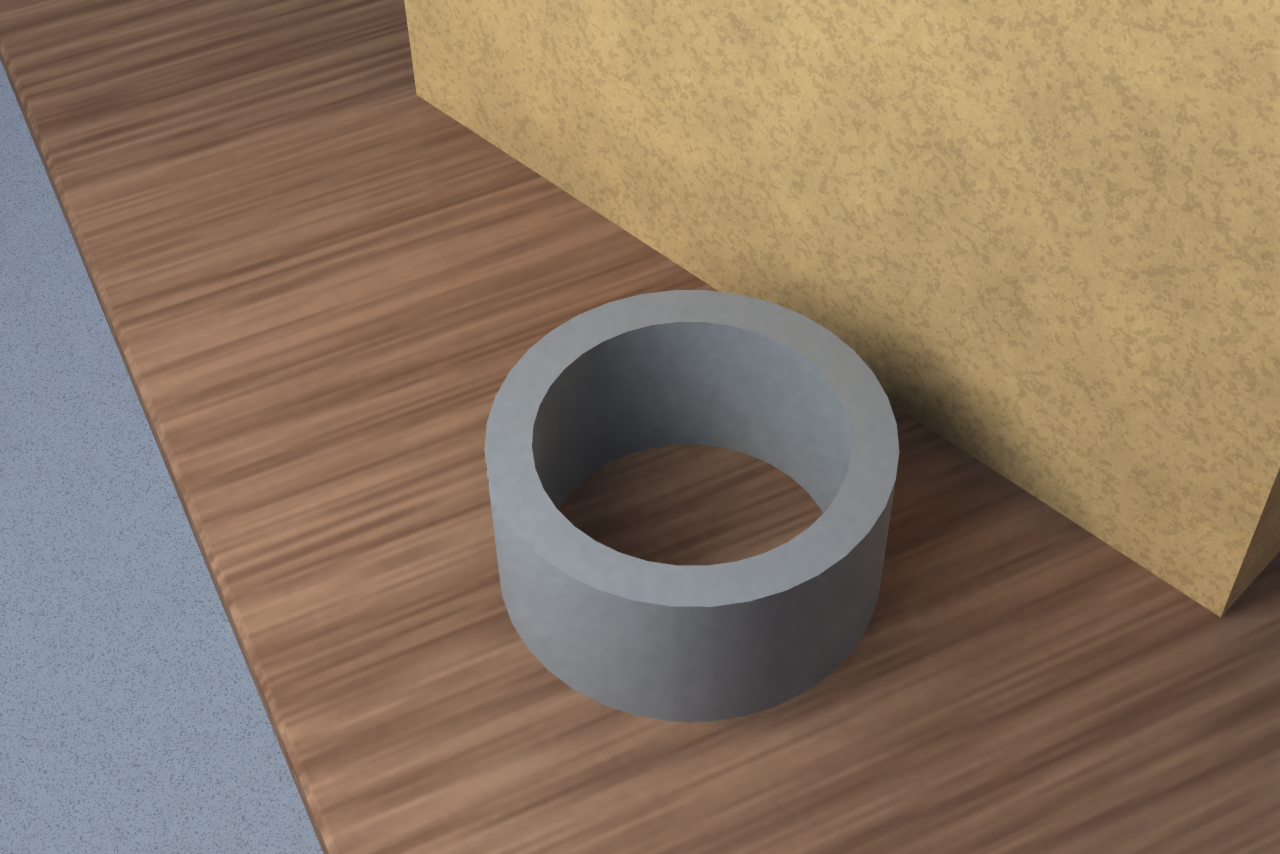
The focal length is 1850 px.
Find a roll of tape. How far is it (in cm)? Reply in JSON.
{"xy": [691, 397], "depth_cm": 48.7}
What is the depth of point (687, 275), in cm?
54.4
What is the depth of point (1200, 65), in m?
0.369
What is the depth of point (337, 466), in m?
0.499
